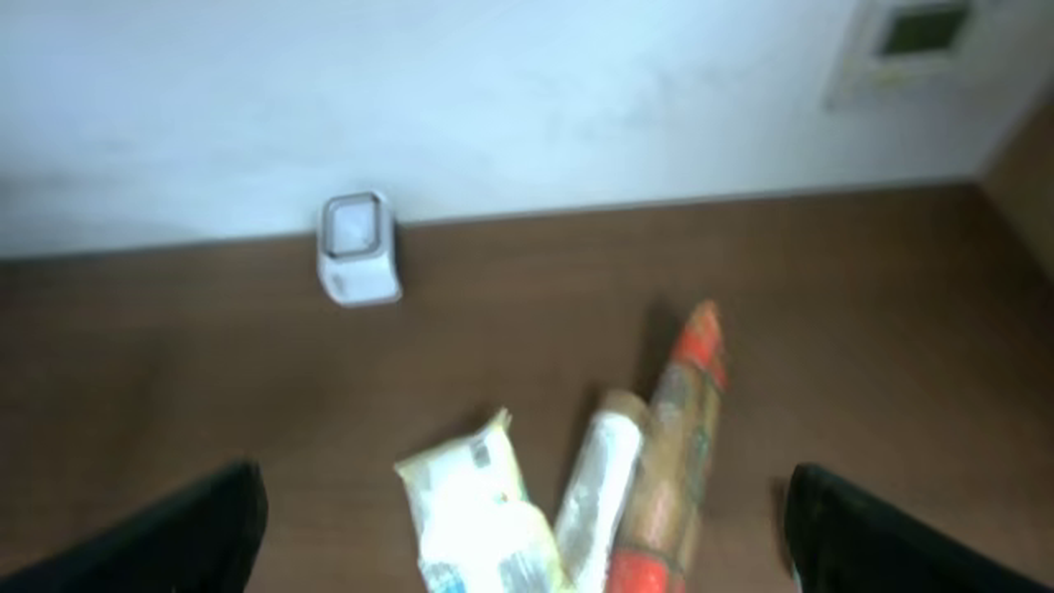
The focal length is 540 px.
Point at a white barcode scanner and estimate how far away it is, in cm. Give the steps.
Position in the image: (356, 247)
Edge pixels: (349, 194), (362, 304)
Size in the image = √((362 - 349)² + (304 - 194)²) = 111 px
True size ≈ 14.4 cm
Distance from the camera = focal length · true size / size in the image = 540 · 14.4 / 111 = 70.1 cm
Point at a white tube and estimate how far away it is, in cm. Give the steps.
Position in the image: (601, 485)
Edge pixels: (569, 483), (625, 498)
Size in the image = √((625 - 569)² + (498 - 483)²) = 58 px
True size ≈ 5.4 cm
Distance from the camera = focal length · true size / size in the image = 540 · 5.4 / 58 = 50.3 cm
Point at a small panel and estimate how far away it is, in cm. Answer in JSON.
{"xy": [923, 33], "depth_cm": 54.5}
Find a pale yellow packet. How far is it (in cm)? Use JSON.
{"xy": [478, 519], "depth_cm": 46.0}
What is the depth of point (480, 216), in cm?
76.9
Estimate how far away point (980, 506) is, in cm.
47.3
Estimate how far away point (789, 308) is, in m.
0.622
